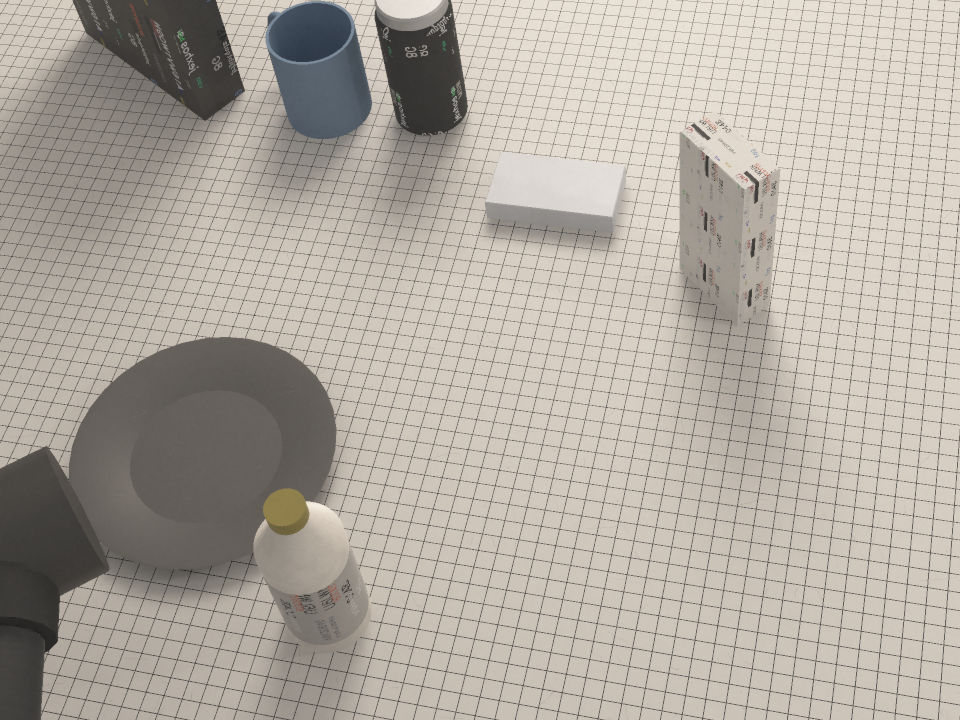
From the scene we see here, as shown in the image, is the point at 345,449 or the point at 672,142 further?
the point at 672,142

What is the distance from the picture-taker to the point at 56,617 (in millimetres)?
1028

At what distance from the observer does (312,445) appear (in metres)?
1.283

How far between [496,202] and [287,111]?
0.244 meters

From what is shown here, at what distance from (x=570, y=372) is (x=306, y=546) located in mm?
327

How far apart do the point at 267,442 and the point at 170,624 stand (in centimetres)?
17.5

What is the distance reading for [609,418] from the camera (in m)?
1.282

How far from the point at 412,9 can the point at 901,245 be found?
0.479 meters

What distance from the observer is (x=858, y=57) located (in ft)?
4.878

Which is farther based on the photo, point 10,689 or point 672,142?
point 672,142

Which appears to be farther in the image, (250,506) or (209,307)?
(209,307)

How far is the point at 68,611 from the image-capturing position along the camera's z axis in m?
1.232

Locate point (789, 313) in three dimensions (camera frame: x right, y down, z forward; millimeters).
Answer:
(265, -40, 1324)

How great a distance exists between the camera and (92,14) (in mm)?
1568

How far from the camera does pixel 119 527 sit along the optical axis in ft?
4.125

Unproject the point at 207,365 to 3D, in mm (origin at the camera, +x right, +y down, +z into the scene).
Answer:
(-237, 5, 1344)

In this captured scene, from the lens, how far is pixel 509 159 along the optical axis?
56.23 inches
